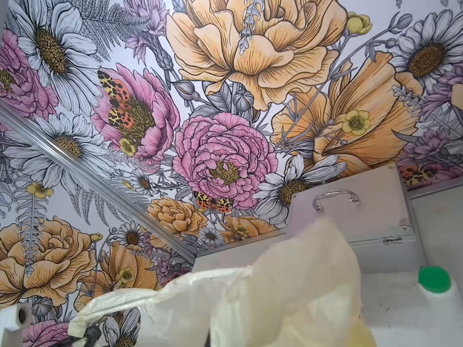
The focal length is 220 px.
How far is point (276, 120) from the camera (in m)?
0.56
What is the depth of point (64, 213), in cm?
78.4
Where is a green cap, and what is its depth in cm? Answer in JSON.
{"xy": [434, 279], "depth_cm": 36.6}
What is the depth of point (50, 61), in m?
0.59
